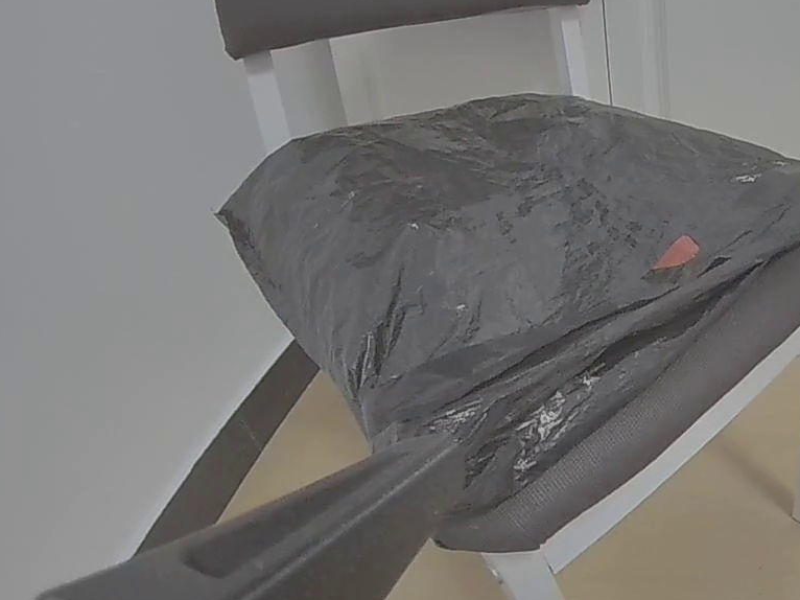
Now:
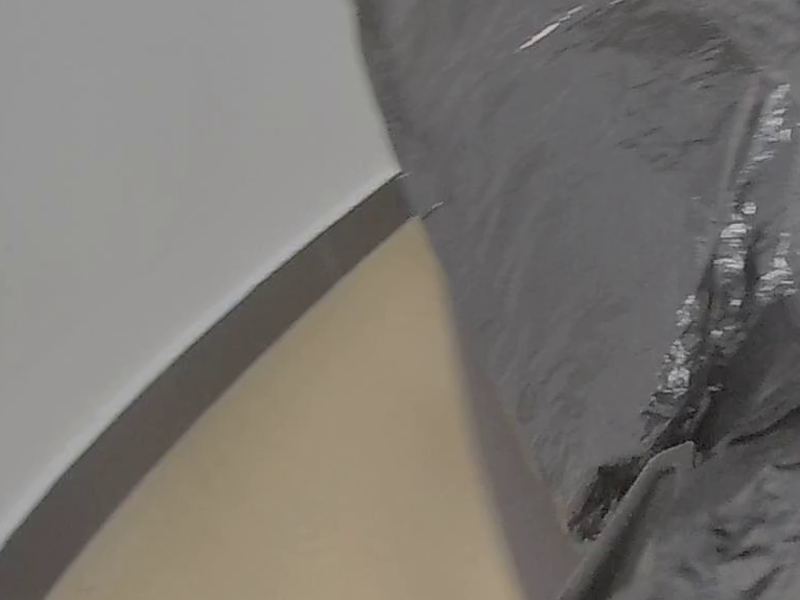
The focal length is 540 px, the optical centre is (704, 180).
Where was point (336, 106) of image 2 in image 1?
[223, 305]
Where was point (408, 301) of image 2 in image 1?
[324, 453]
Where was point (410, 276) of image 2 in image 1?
[320, 433]
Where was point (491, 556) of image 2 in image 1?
out of view
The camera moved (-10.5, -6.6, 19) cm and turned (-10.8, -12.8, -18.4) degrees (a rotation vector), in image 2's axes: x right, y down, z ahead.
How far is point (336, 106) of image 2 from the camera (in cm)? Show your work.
Same point in image 1: (223, 305)
Lens distortion: too large to triangulate
Estimated depth ≈ 62.2 cm
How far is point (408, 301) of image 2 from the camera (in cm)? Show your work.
Same point in image 1: (324, 453)
Lens distortion: too large to triangulate
Estimated depth ≈ 68.3 cm
